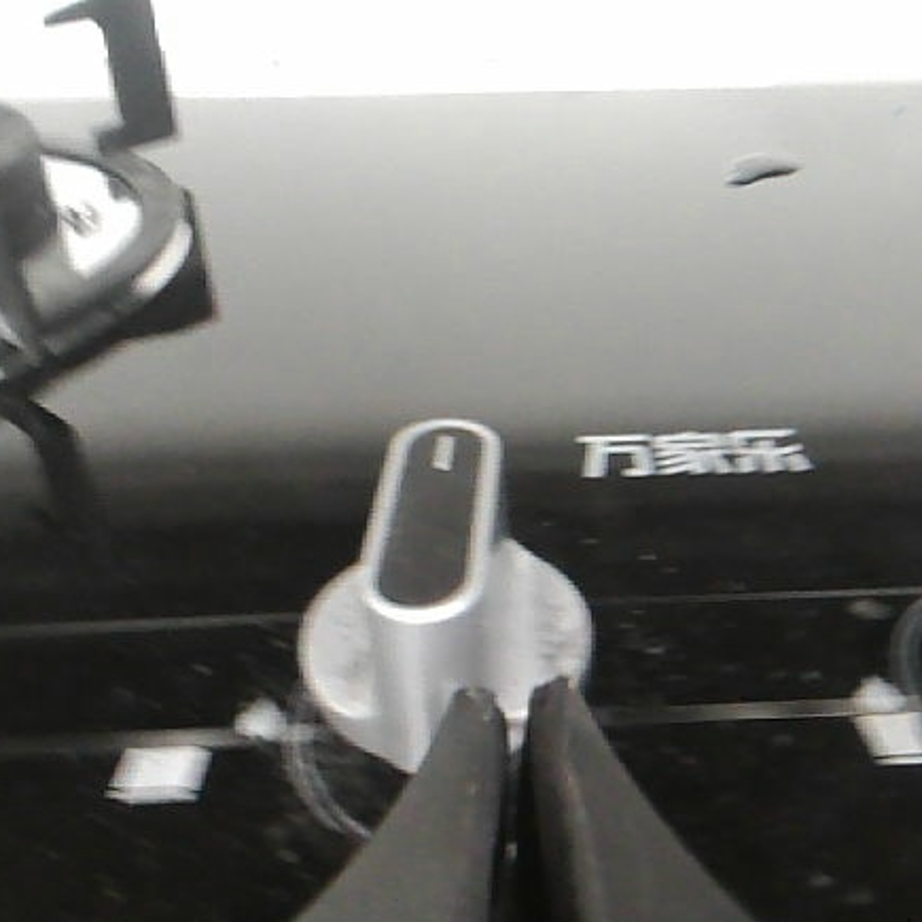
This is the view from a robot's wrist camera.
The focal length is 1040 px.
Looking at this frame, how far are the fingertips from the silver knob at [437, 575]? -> approximately 28 mm
